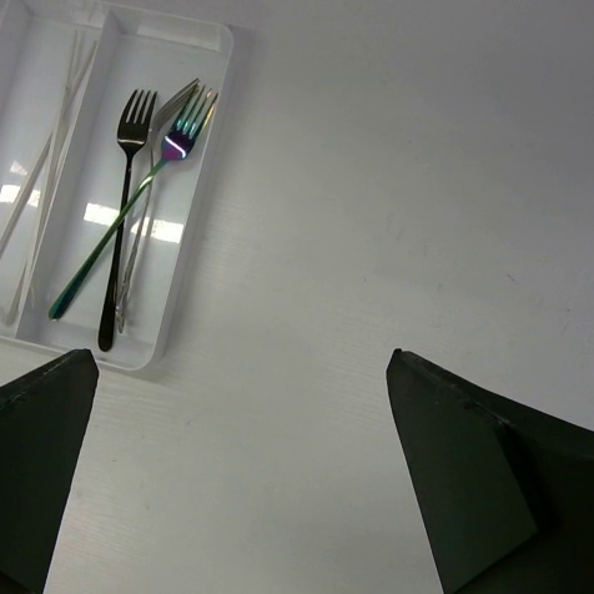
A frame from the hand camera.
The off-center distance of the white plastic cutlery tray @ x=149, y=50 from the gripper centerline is 7.5 centimetres left.
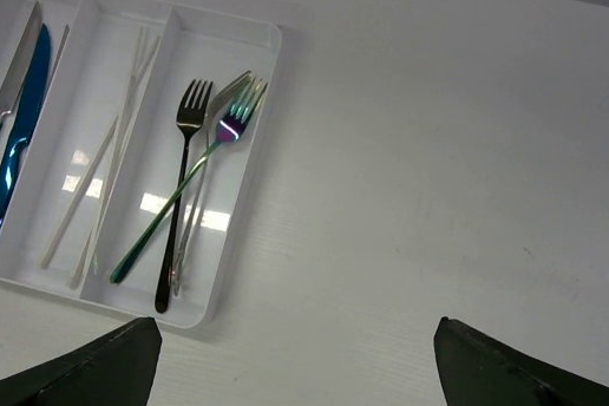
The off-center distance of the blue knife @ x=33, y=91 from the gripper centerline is 23.8 centimetres left.
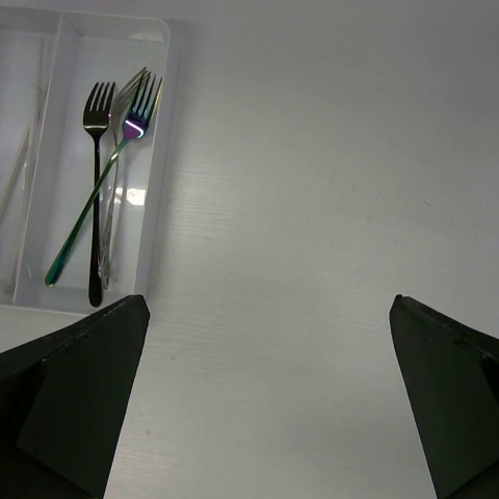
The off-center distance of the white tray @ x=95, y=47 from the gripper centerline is 16.6 centimetres left.
